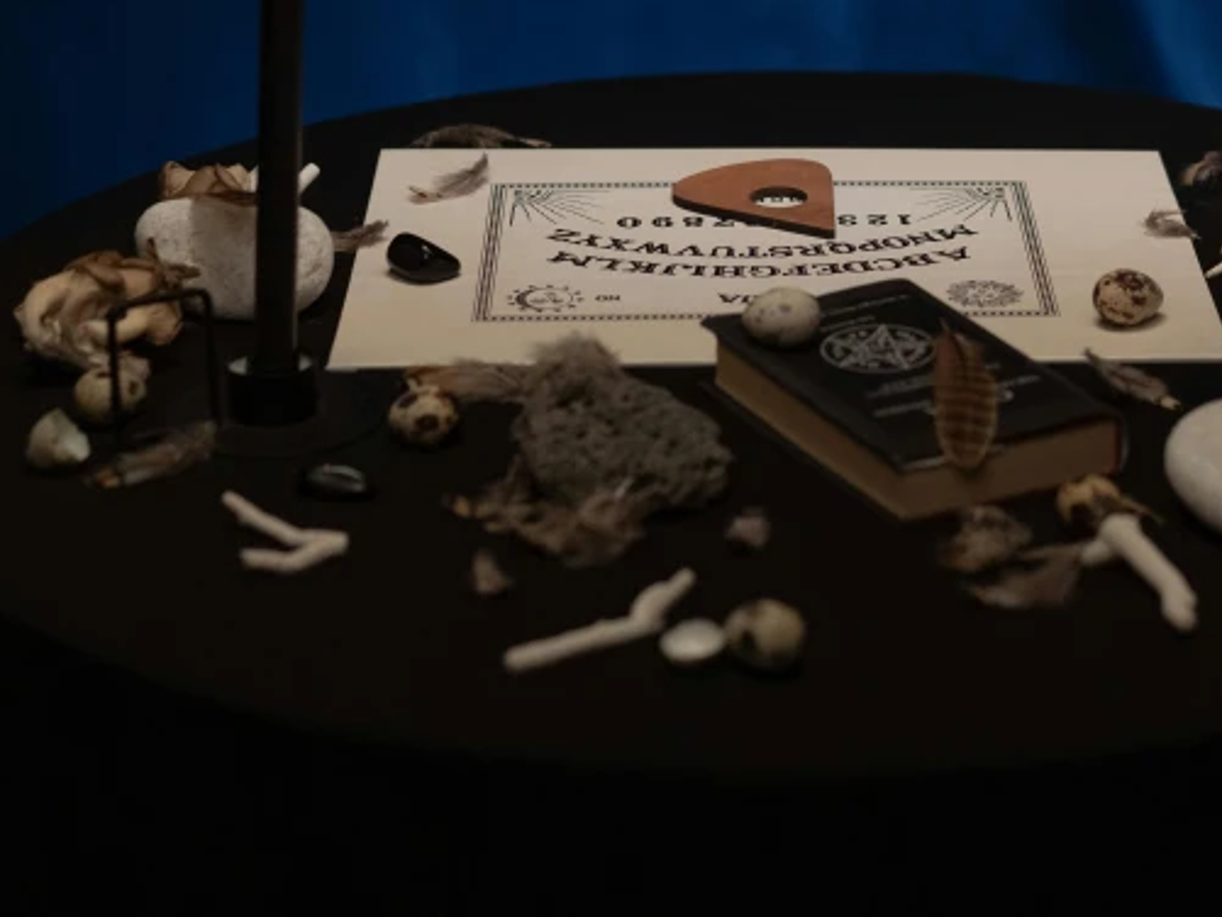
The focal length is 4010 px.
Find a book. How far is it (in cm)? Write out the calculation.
Location: (891, 403)
Edges: (720, 354), (1120, 457)
Apparent span = sqrt((1120 - 720)^2 + (457 - 354)^2) = 413 px
Actual span: about 18.6 cm
Depth = focal length * actual span / apparent span = 4010 * 18.6 / 413 = 180.6 cm
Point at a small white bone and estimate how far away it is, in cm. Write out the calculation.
Location: (606, 630)
Edges: (506, 669), (691, 588)
Apparent span = sqrt((691 - 506)^2 + (669 - 588)^2) = 202 px
Actual span: about 8.4 cm
Depth = focal length * actual span / apparent span = 4010 * 8.4 / 202 = 166.8 cm
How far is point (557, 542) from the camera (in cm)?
174.3
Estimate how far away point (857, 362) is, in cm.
184.5
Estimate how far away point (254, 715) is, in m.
1.626
